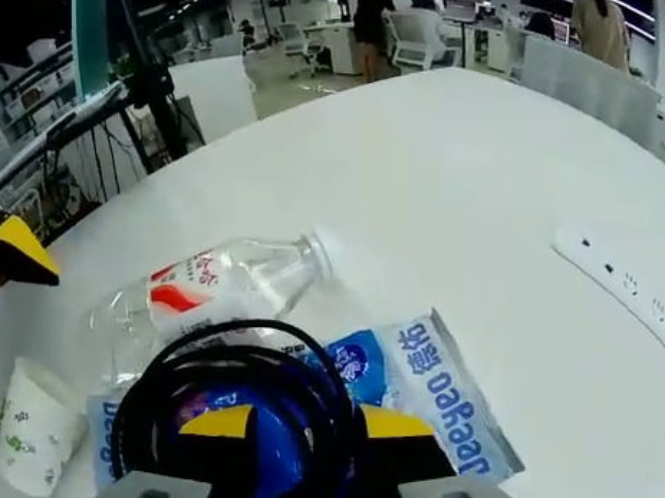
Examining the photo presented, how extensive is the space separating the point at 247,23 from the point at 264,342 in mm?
5687

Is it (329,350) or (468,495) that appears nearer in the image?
(468,495)

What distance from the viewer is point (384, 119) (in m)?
0.42

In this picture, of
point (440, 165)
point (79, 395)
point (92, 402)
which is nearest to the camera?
point (92, 402)

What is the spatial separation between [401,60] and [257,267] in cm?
295.5

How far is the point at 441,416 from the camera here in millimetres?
117

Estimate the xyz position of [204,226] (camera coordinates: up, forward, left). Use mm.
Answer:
(24, 273, 122)

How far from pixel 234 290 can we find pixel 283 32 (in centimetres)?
483.4

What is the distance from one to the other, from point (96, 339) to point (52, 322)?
0.09 metres

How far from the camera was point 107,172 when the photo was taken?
1.30 meters

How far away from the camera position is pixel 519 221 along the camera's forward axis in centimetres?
23.7

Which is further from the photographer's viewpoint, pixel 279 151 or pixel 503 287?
pixel 279 151

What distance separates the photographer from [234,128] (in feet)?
5.85

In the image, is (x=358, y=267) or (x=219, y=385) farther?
(x=358, y=267)

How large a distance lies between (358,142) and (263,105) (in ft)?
10.34

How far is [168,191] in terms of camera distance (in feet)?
1.11

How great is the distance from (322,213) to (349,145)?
0.451 ft

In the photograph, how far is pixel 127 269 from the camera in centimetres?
24.3

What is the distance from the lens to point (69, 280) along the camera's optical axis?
243mm

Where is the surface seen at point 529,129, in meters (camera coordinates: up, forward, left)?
(0.195, 0.386, -0.321)

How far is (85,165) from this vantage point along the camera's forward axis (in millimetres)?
1211

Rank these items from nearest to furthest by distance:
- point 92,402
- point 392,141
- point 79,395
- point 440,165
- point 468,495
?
point 468,495 < point 92,402 < point 79,395 < point 440,165 < point 392,141

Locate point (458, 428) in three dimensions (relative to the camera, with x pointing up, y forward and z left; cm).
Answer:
(-7.9, 11.1, -6.0)
